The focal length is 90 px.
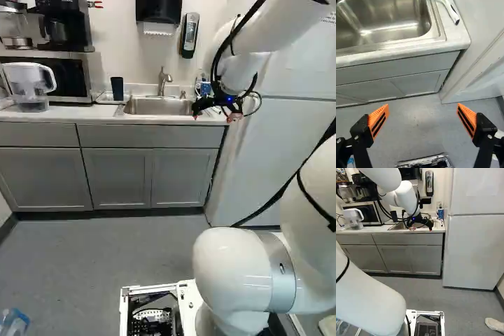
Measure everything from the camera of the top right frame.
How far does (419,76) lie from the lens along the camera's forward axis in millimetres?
591

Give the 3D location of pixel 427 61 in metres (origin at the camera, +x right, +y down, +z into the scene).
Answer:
(0.037, -0.112, 0.425)

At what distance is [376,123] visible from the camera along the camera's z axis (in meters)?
0.135

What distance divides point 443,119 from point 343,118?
1303 mm

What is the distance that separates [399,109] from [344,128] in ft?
2.365

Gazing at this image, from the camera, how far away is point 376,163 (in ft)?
3.056

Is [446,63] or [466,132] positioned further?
[466,132]

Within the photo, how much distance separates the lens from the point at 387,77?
1.746 ft

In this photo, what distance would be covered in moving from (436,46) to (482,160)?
34.9 cm

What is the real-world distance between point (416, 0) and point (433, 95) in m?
0.947

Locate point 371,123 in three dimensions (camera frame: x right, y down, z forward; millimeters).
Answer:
(-70, 57, 123)

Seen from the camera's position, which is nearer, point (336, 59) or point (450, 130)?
point (336, 59)

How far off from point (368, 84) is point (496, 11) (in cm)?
69.8

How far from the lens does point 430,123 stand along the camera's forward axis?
1049 millimetres

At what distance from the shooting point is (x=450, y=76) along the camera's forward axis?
2.133 ft

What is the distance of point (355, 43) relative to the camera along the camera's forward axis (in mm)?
572

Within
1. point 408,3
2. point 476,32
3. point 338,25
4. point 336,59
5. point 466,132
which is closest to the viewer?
point 476,32

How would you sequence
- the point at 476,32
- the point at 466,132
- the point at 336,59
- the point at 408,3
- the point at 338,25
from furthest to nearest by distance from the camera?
the point at 466,132
the point at 408,3
the point at 338,25
the point at 336,59
the point at 476,32

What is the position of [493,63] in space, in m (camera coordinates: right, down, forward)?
(0.221, -0.063, 0.253)

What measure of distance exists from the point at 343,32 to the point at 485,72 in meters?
0.761

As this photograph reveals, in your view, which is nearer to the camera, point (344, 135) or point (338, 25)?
point (338, 25)

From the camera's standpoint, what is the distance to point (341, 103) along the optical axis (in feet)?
3.248

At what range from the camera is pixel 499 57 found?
0.228 m
